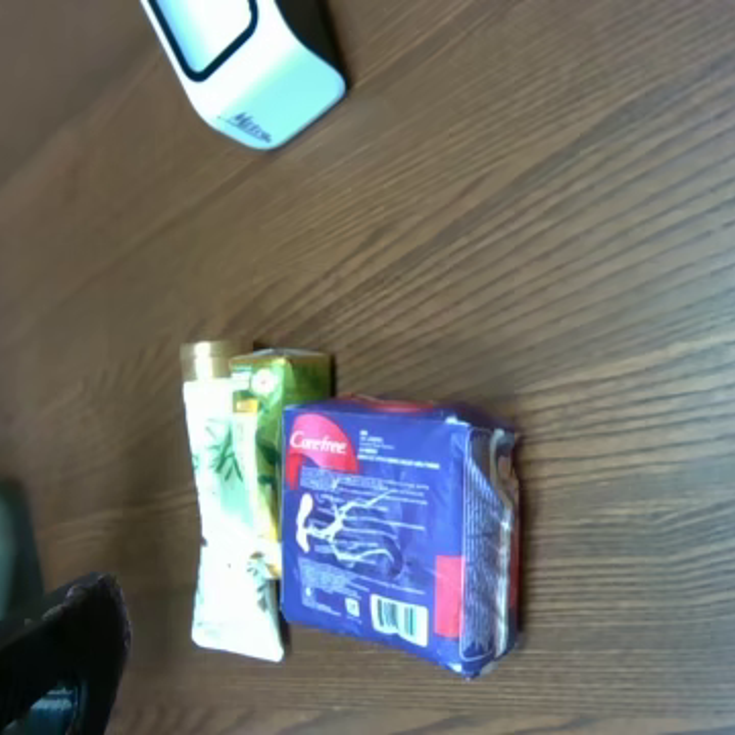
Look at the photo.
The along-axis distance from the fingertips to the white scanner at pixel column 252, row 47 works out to 35.6 centimetres.
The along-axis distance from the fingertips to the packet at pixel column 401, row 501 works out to 18.6 centimetres.
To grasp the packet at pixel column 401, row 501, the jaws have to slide left.
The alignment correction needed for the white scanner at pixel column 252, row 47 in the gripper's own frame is 11.5 centimetres to the left and 8.0 centimetres up.
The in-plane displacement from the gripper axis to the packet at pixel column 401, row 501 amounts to 2.1 centimetres to the left and 11.7 centimetres down.
